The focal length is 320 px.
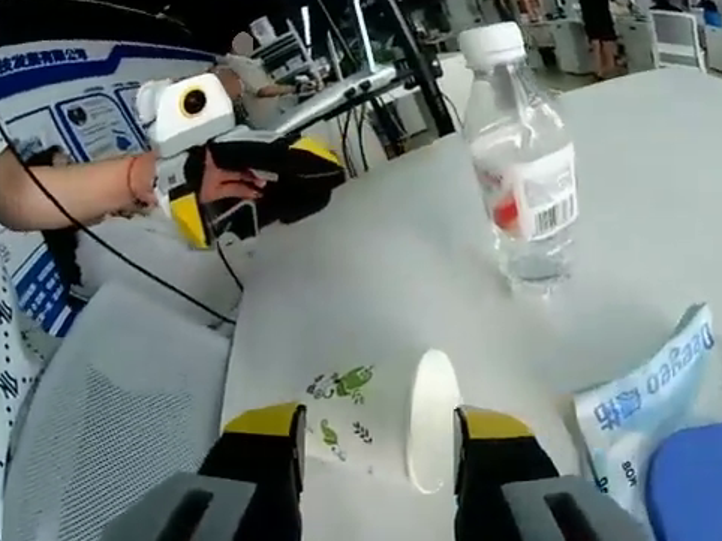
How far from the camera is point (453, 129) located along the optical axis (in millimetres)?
572

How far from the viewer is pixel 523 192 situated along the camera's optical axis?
14.0cm

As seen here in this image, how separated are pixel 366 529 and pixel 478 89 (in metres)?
0.244

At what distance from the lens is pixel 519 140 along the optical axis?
4.96 inches

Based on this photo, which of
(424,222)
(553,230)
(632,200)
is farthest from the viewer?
(424,222)

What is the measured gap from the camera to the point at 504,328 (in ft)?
0.645

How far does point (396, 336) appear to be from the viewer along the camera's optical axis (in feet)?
0.778

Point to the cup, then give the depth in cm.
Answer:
[376, 423], 12.4 cm

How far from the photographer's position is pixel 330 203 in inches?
19.40

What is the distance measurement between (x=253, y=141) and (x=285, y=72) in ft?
15.867

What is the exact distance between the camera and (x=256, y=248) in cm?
50.2

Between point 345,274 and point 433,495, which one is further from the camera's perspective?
point 345,274

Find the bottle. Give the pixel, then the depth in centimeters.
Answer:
(523, 168), 13.2 centimeters

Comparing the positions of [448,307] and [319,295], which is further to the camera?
[319,295]

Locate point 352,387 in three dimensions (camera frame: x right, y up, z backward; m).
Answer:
(-0.004, -0.056, -0.144)

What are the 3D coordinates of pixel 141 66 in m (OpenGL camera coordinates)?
(-2.327, 2.109, -2.175)

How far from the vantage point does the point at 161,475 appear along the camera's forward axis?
0.185 metres

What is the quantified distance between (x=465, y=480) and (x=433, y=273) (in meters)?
0.211

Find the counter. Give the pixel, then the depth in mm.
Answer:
[361, 251], 349 mm

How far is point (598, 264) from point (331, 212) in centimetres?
36.2

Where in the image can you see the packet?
(676, 415)
